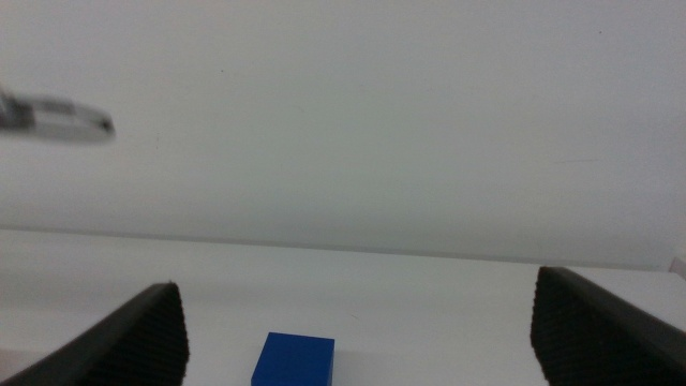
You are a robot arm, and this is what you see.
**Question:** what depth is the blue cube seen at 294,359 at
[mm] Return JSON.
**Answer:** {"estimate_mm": 371}

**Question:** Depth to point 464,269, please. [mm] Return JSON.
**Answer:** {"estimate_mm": 586}

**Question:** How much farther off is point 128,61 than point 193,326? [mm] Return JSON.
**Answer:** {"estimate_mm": 122}

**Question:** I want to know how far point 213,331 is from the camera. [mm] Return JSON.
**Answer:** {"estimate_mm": 444}

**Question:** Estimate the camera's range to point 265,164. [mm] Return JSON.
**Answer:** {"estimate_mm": 620}

